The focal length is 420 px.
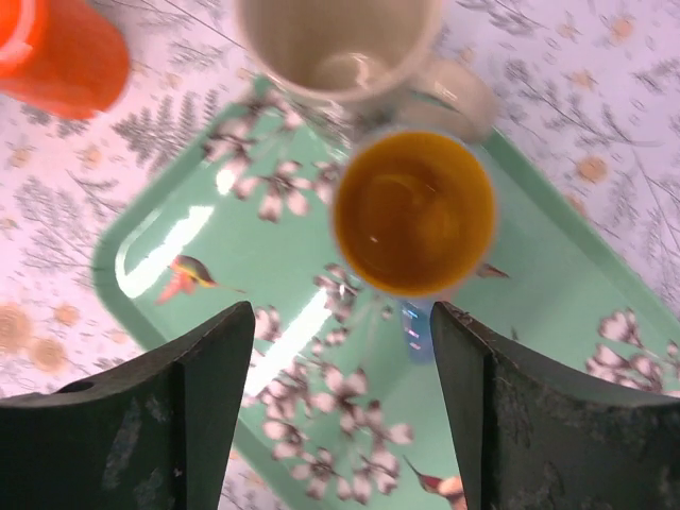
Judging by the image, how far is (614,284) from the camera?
1.020 ft

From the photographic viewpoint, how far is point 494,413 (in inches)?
3.50

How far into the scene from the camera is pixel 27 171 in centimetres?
34.0

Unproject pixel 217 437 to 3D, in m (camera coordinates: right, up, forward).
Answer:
(-0.034, -0.047, 0.110)

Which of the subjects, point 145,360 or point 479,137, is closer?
point 145,360

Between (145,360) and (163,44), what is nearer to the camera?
(145,360)

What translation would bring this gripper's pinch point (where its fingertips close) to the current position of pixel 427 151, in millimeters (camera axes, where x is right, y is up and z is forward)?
(46, 76, 69)

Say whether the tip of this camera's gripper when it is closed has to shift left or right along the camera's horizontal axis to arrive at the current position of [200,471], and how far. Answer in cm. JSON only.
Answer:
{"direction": "left", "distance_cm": 3.2}

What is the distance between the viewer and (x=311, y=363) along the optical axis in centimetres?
32.7

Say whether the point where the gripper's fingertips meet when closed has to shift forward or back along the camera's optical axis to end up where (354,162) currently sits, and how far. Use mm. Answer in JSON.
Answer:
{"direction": "forward", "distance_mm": 50}

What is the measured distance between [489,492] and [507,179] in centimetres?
26.3

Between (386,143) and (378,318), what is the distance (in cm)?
15.7

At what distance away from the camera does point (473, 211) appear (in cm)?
23.0

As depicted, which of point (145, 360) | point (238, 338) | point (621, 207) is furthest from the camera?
point (621, 207)

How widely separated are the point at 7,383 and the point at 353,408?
294mm

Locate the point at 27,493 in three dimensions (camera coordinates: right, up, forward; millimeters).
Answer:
(-39, -29, 50)

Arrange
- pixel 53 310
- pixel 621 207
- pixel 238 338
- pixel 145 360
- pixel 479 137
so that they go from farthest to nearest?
pixel 53 310 > pixel 621 207 > pixel 479 137 > pixel 238 338 > pixel 145 360

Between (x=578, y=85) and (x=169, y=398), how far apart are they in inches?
13.75

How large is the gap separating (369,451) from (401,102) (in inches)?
10.21

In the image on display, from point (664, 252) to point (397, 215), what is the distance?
0.206 meters

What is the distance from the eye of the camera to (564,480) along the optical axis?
0.209ft

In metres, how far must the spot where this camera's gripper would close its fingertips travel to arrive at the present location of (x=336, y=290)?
0.174

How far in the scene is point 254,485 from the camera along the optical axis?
340 mm

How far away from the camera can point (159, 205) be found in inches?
13.00

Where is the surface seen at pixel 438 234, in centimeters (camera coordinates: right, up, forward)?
(6.7, 1.8, 29.6)

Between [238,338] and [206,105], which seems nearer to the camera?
[238,338]

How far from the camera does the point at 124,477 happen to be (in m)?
0.067
